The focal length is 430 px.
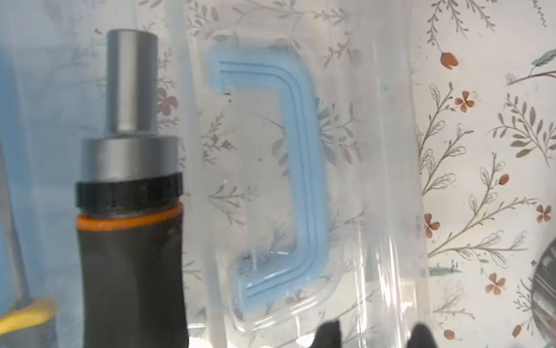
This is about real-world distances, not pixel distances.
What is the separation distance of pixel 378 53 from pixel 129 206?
0.554 feet

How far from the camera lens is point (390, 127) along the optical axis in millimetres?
249

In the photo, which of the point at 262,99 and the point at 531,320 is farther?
the point at 531,320

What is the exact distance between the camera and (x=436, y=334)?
27.5 cm

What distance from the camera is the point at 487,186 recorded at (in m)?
0.259

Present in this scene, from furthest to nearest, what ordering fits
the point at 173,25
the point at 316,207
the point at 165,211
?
the point at 316,207, the point at 173,25, the point at 165,211

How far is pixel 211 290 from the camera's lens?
26.1 centimetres

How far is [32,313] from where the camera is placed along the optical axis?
17.2 centimetres

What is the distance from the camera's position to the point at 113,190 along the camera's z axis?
0.118 m

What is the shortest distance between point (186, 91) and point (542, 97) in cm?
21.8

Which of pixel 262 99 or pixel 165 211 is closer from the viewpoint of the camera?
pixel 165 211

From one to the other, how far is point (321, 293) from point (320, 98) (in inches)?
4.21

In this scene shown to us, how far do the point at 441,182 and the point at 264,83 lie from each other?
4.75 inches

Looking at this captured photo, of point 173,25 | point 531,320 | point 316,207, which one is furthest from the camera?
point 531,320

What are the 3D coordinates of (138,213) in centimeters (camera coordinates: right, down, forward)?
(-3.2, 0.8, 11.9)

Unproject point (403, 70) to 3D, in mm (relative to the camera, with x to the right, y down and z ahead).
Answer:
(74, -57, 242)

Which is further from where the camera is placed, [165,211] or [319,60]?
[319,60]

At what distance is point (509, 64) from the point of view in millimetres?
244

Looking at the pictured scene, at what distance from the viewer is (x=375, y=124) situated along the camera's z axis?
0.248m

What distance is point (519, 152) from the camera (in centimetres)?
25.5

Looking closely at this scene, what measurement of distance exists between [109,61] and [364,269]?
0.189 metres

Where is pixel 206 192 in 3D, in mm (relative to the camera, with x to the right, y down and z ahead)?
(-35, 8, 251)
